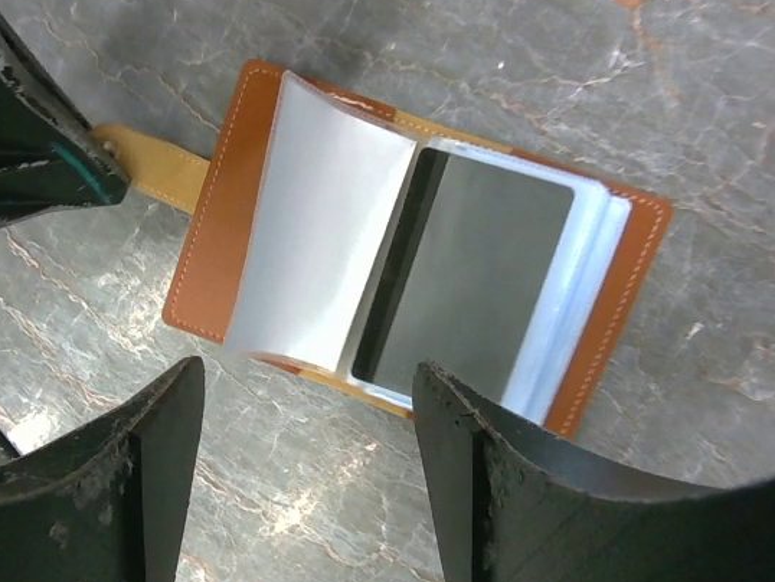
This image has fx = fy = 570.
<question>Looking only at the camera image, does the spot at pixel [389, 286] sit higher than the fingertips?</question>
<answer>Yes</answer>
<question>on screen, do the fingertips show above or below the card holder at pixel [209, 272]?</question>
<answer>Below</answer>
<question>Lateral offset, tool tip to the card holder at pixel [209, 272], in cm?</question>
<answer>Left by 3.6 cm</answer>
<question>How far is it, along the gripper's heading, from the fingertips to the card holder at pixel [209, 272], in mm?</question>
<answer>63 mm</answer>
